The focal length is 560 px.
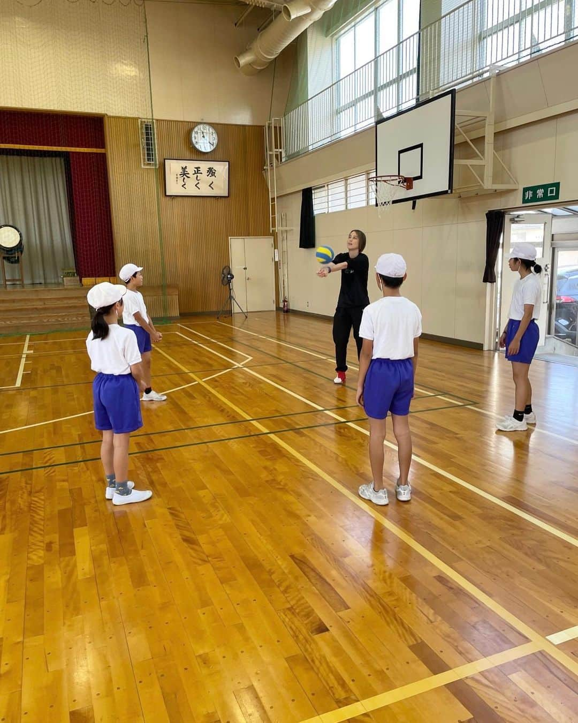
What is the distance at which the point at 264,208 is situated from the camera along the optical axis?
628 inches

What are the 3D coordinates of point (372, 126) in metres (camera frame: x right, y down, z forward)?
(1.58, -4.47, 10.66)

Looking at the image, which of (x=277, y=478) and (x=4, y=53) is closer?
(x=277, y=478)

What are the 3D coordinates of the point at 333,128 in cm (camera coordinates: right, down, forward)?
(103, -541, 1305)

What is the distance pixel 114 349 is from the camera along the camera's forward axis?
3.26 metres

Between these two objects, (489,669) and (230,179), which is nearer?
(489,669)

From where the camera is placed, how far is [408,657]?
7.18 feet

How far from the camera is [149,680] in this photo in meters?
2.09

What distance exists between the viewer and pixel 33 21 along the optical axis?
508 inches

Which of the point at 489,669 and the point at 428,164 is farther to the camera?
the point at 428,164

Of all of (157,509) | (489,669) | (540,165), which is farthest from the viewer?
(540,165)

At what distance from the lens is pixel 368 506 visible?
3.50 meters

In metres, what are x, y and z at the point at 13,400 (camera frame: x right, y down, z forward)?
(-3.14, 0.44, 6.39)

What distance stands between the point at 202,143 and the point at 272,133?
1.87 meters

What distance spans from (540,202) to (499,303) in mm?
1709

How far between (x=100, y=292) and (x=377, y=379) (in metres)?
1.66

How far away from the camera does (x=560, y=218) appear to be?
938 cm

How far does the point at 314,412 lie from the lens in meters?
5.61

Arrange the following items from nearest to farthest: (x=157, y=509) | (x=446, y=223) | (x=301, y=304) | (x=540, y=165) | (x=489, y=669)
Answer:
1. (x=489, y=669)
2. (x=157, y=509)
3. (x=540, y=165)
4. (x=446, y=223)
5. (x=301, y=304)

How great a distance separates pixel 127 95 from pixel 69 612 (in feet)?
46.7

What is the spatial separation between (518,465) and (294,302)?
11699 millimetres

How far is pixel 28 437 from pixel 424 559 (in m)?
3.75

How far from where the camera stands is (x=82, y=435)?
5117 millimetres
